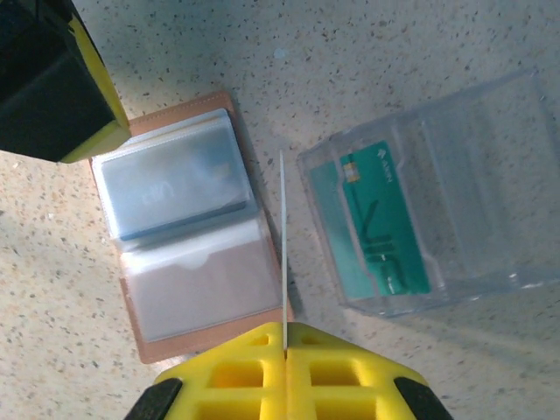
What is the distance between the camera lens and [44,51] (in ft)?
0.428

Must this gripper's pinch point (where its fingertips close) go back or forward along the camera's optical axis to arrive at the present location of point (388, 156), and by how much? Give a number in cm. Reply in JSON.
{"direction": "forward", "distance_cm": 8.7}

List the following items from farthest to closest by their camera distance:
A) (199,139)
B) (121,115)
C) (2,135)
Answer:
1. (199,139)
2. (121,115)
3. (2,135)

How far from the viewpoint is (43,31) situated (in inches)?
4.98

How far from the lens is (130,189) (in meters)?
0.218

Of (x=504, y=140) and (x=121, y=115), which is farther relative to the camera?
(x=504, y=140)

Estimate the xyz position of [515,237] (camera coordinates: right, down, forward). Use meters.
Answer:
(0.154, 0.016, 0.222)

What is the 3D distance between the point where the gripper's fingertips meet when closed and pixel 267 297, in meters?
0.127

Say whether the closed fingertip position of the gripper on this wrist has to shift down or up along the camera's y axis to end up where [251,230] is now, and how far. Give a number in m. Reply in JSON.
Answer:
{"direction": "up", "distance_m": 0.024}

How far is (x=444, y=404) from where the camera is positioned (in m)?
0.225

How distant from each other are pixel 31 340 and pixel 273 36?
0.268 metres

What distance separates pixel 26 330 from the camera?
0.237 metres

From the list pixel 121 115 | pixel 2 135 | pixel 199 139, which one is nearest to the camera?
pixel 2 135

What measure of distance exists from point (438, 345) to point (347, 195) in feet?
0.392

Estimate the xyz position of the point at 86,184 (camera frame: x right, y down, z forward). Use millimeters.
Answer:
(-135, -20, 234)

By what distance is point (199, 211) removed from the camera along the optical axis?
21.6 cm

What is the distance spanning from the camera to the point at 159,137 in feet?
0.729

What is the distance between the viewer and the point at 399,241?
0.186 meters

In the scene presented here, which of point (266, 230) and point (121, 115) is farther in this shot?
point (266, 230)

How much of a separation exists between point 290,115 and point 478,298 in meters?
0.174

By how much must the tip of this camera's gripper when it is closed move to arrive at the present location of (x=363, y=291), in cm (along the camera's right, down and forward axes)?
(4.9, 1.3, 11.5)

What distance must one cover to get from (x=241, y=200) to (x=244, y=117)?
0.058 meters

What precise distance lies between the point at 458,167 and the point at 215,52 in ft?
0.588

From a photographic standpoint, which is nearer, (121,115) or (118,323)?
(121,115)

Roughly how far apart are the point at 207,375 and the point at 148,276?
172mm

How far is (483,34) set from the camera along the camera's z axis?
0.222m

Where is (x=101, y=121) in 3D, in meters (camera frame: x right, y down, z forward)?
(-0.083, -0.043, 0.158)
